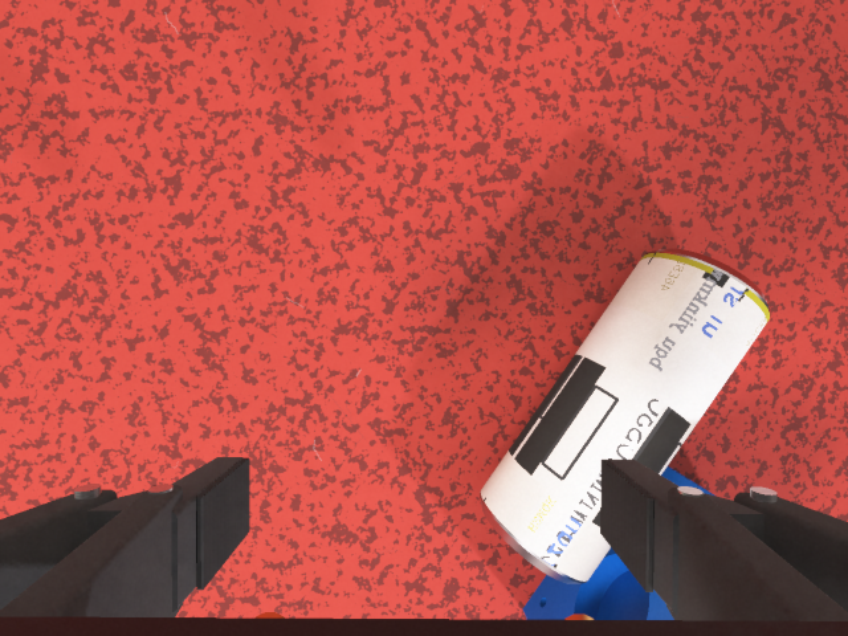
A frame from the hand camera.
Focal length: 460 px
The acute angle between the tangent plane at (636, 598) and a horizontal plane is 90 deg.
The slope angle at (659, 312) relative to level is 46 deg.
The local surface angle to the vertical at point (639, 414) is 75 deg.
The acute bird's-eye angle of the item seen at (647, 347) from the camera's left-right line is 55 deg.
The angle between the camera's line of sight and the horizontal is 84 deg.
